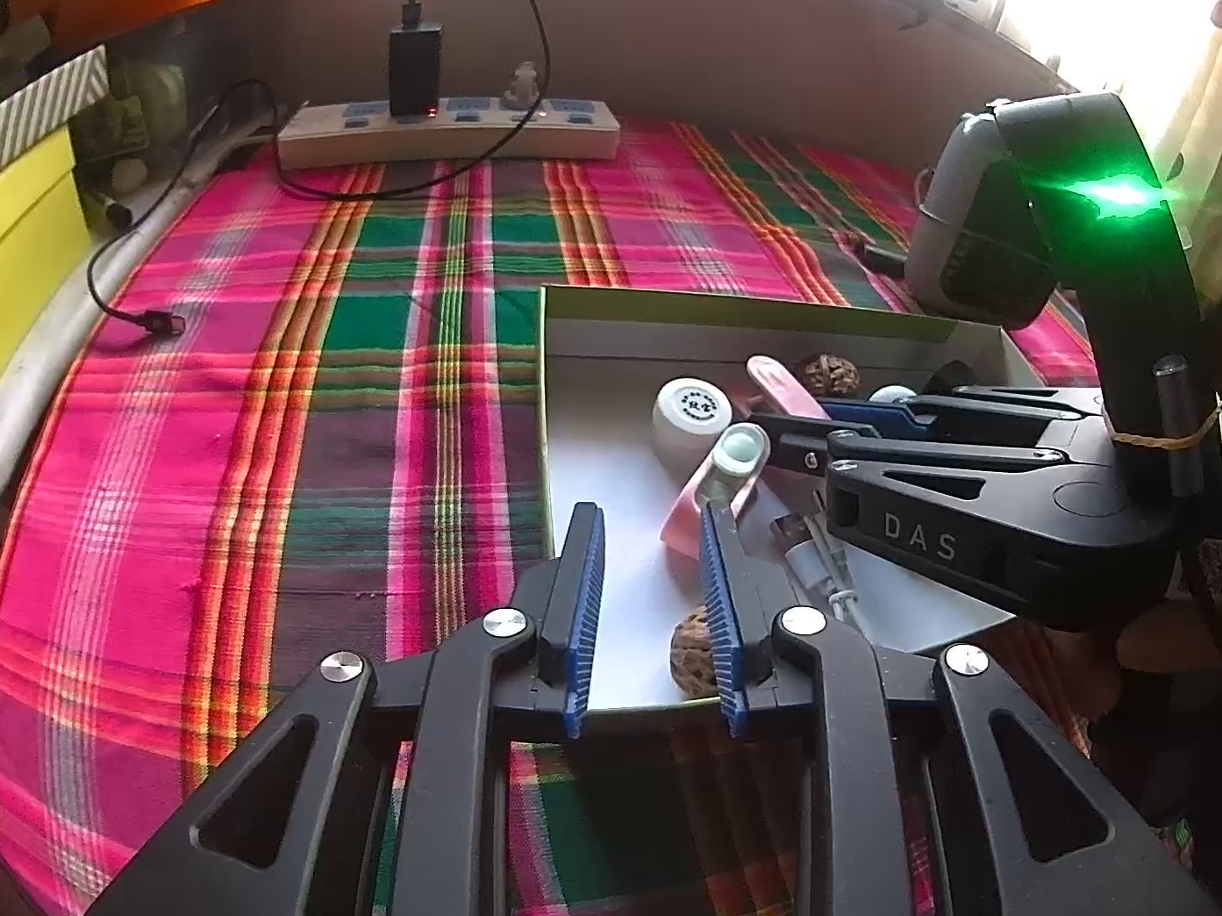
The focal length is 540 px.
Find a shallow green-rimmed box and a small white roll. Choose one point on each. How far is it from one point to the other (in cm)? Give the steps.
Shallow green-rimmed box: at (608, 347), depth ~ 21.4 cm
Small white roll: at (691, 418), depth ~ 18.1 cm
Offset across the image ~ 4.0 cm
Depth offset = 21.4 - 18.1 = 3.3 cm
Straight-line distance = sqrt(offset across the image**2 + depth offset**2) = sqrt(4.0**2 + 3.3**2) = 5.2 cm
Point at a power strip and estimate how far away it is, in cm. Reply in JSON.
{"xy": [467, 125], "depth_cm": 33.0}
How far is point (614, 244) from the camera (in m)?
0.291
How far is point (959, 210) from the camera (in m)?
0.267
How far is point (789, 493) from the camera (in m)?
0.189
